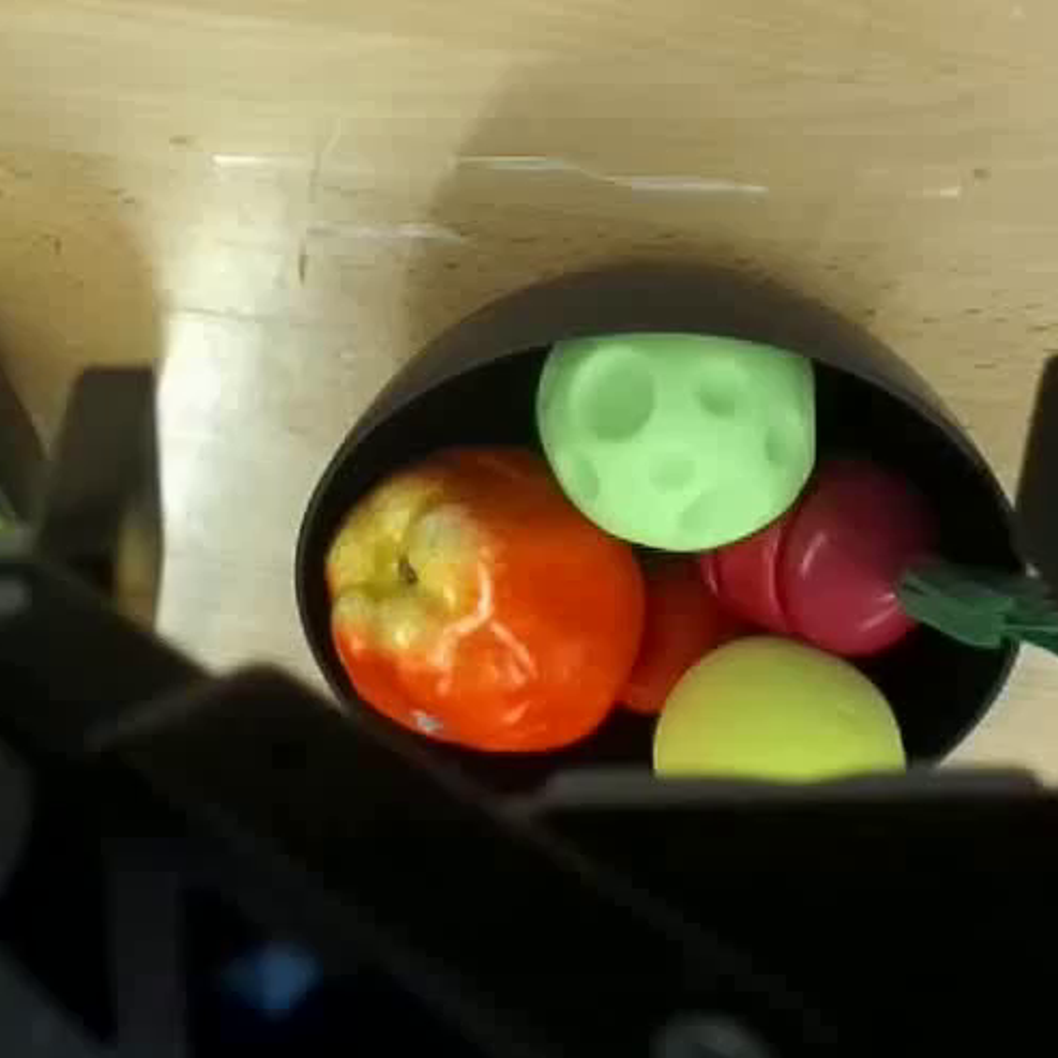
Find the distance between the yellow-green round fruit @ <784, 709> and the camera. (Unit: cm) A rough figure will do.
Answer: Depth: 37 centimetres.
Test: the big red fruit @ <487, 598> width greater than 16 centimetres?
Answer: nope
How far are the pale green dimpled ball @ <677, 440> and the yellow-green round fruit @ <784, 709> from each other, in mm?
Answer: It comes to 73 millimetres.
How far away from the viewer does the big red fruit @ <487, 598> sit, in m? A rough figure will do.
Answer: Somewhere near 0.36 metres.
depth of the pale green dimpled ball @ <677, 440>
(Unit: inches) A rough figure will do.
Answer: Approximately 14 inches.
